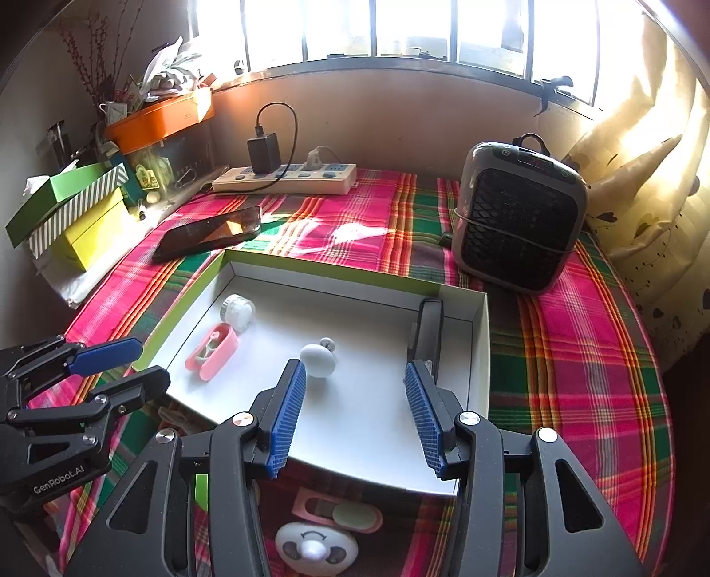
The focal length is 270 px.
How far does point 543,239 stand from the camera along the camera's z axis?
186 millimetres

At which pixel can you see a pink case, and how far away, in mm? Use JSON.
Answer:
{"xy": [213, 350], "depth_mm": 190}

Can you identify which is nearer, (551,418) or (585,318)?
(551,418)

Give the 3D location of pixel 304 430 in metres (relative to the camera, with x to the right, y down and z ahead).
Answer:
(-0.032, 0.087, 0.162)

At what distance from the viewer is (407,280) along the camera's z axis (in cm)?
20.7

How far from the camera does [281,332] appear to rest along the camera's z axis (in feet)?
0.713

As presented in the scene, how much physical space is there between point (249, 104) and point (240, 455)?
63.9 centimetres

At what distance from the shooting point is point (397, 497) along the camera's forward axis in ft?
0.429

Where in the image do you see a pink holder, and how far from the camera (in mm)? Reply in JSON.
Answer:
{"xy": [337, 510], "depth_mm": 110}

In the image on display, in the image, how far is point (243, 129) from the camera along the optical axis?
0.499 metres

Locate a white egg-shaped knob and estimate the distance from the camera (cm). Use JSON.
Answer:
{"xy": [318, 360], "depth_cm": 17.7}

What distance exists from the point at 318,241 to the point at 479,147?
0.196 m

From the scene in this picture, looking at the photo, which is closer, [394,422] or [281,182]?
[394,422]

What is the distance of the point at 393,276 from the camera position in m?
0.209

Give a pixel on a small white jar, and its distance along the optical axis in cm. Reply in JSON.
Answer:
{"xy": [238, 311], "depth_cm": 20.3}

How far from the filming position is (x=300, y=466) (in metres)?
0.146

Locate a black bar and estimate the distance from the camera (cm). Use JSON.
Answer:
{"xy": [429, 329], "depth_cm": 18.3}

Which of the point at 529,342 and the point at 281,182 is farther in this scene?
the point at 281,182

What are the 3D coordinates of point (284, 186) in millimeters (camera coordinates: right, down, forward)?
(-108, -175, 398)

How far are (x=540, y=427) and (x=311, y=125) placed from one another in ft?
1.917

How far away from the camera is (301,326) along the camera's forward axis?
0.221 meters

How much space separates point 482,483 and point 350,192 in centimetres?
40.5
